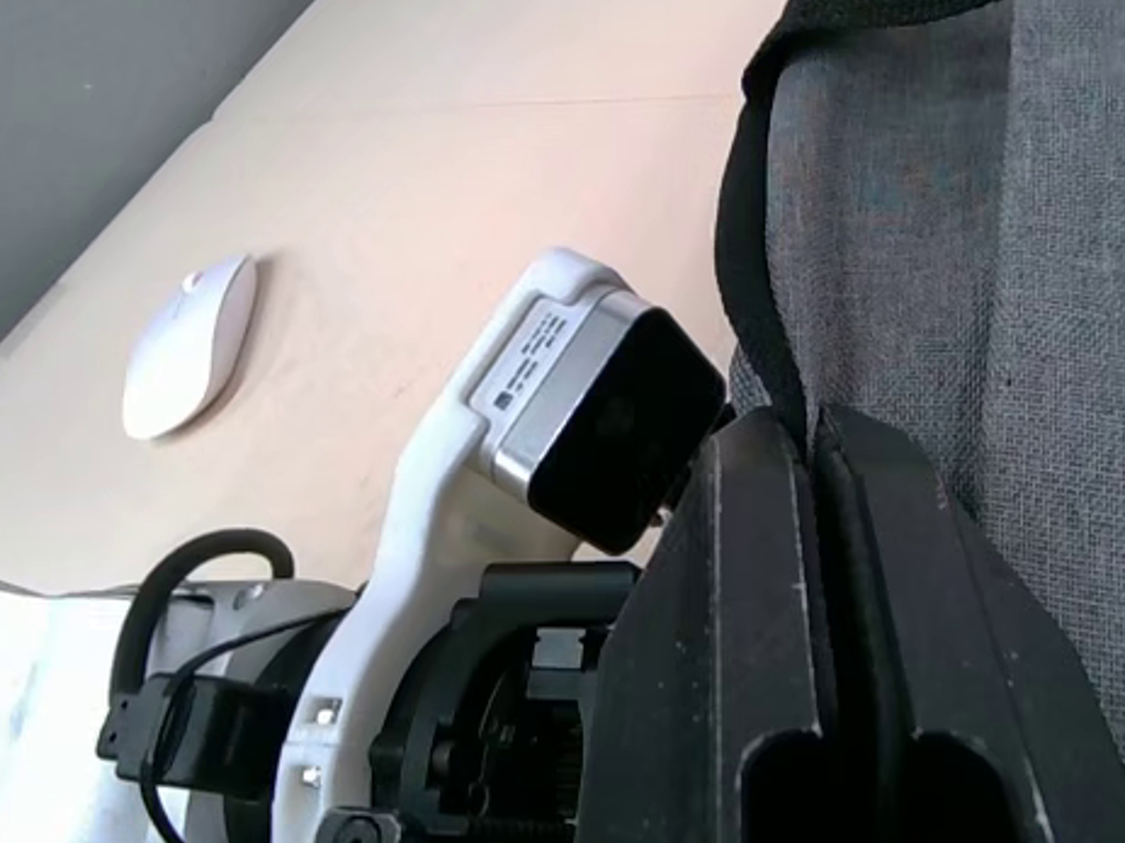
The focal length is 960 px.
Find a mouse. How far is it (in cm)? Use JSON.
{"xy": [190, 343], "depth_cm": 45.2}
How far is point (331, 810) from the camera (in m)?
0.137
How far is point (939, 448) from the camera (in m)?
0.104
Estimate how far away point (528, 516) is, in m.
0.170
